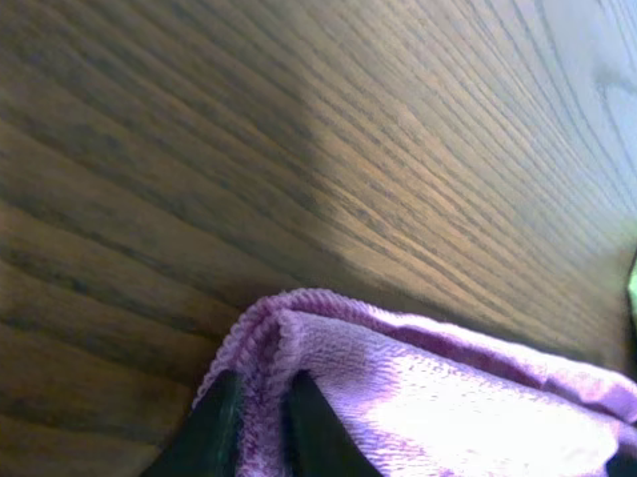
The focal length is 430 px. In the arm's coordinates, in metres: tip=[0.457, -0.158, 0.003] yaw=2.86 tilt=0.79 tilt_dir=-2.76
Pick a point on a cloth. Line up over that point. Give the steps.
Cloth: at (460, 404)
Going straight down, the gripper lands at: (250, 389)
Gap right in the picture ≈ 0.083 m
Gap up in the picture ≈ -0.021 m
Picture right, in the arm's axes = (cos(yaw), sin(yaw)) = (cos(2.86), sin(2.86)) = (-0.961, 0.278)
Picture up, in the arm's axes = (-sin(yaw), cos(yaw)) = (-0.278, -0.961)
Move = gap right × picture right + gap up × picture up = 0.083 × (-0.961, 0.278) + (-0.021) × (-0.278, -0.961) = (-0.074, 0.043) m
Goal = tip + move = (0.457, -0.158) + (-0.074, 0.043) = (0.383, -0.115) m
Distance to move = √((-0.074)² + 0.043²) = 0.086 m
Lined up to begin with (within 0.02 m)? 0.086 ≥ 0.02, so no
